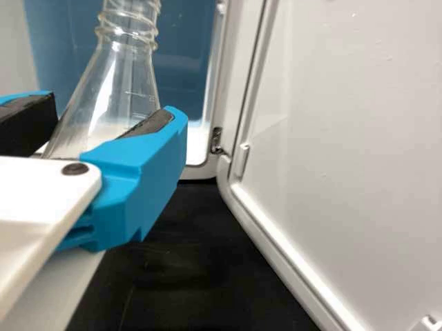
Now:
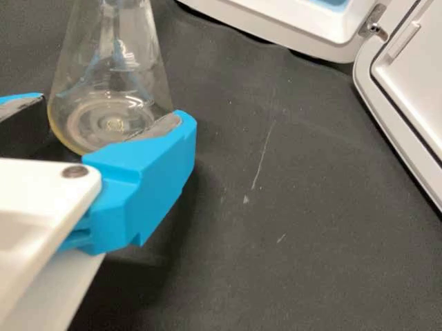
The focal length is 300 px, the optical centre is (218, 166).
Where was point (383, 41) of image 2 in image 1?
[229, 161]
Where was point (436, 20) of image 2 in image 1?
[258, 142]
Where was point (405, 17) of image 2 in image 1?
[235, 140]
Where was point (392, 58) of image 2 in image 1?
[240, 176]
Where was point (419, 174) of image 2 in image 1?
[297, 296]
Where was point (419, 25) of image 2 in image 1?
[248, 146]
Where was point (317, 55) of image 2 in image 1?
[183, 178]
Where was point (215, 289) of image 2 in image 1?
out of view
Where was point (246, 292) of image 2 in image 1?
out of view
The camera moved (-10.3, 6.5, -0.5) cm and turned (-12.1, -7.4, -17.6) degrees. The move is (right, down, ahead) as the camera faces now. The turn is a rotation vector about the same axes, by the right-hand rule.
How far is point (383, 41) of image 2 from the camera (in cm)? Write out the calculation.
In image 1: (229, 161)
Lens distortion: small
With the camera's turn undone = (229, 161) rotated by (12.1, 7.4, 17.6) degrees = (279, 107)
Parallax in x = 279 - 383 = -104 px
Pixels from centre = 279 - 218 = 61 px
Depth = (focal length × move right - pixels from centre × move ahead) / parallax = (300 × (-10.3) - 61 × (-0.5)) / (-104) = (-3090 - (-30.5)) / (-104) = -3059.5 / (-104) = 29.4 cm
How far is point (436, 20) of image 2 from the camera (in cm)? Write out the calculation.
In image 1: (258, 142)
Lens distortion: small
With the camera's turn undone = (258, 142) rotated by (12.1, 7.4, 17.6) degrees = (316, 96)
Parallax in x = 316 - 436 = -120 px
Pixels from centre = 316 - 218 = 98 px
Depth = (focal length × move right - pixels from centre × move ahead) / parallax = (300 × (-10.3) - 98 × (-0.5)) / (-120) = (-3090 - (-49)) / (-120) = -3041 / (-120) = 25.3 cm
